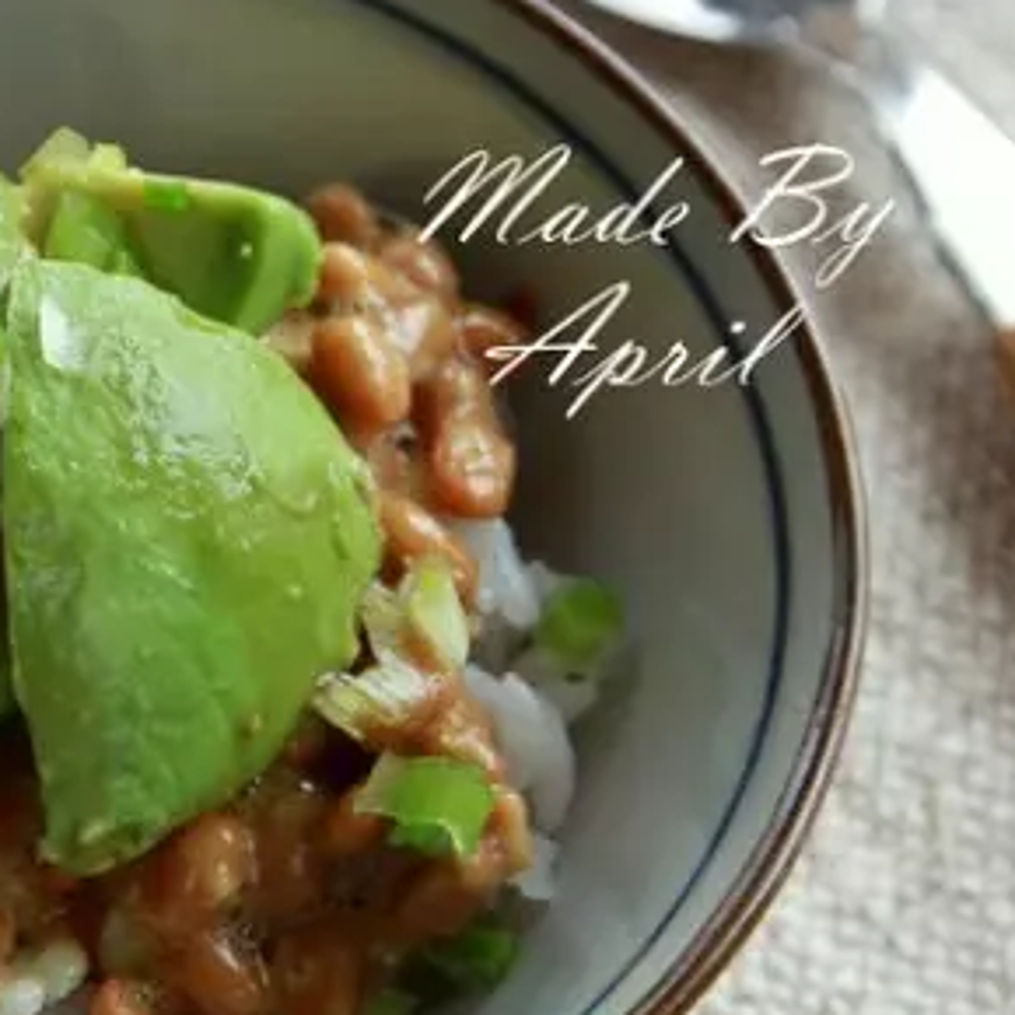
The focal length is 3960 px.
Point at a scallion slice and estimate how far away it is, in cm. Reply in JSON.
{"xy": [428, 803], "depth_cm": 28.9}
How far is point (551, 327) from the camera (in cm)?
32.2
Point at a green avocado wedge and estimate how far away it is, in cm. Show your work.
Pixel: (162, 554)
Edge pixels: (141, 281), (176, 820)
Size in the image = √((176 - 141)² + (820 - 281)²) = 540 px
Actual size ≈ 3.8 cm
Depth = focal length · actual size / size in the image = 3960 · 3.8 / 540 = 27.9 cm
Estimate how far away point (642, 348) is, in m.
0.31
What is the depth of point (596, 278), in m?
0.32
